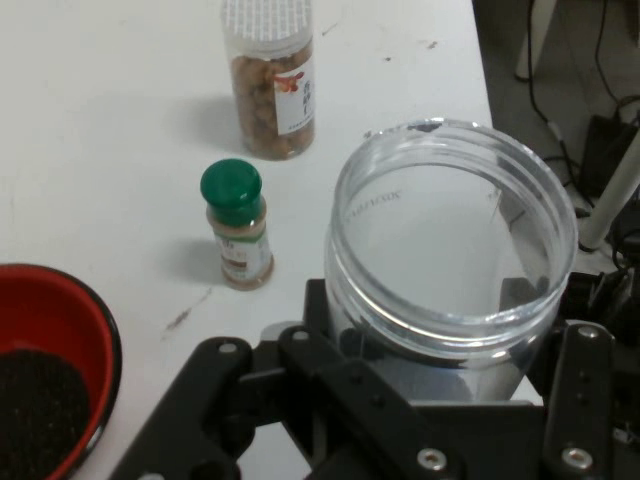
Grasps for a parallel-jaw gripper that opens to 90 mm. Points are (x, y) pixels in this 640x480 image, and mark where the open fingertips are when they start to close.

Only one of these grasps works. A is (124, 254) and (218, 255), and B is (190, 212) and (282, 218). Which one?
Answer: B

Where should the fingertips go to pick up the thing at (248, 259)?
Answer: [[189, 221], [282, 203]]

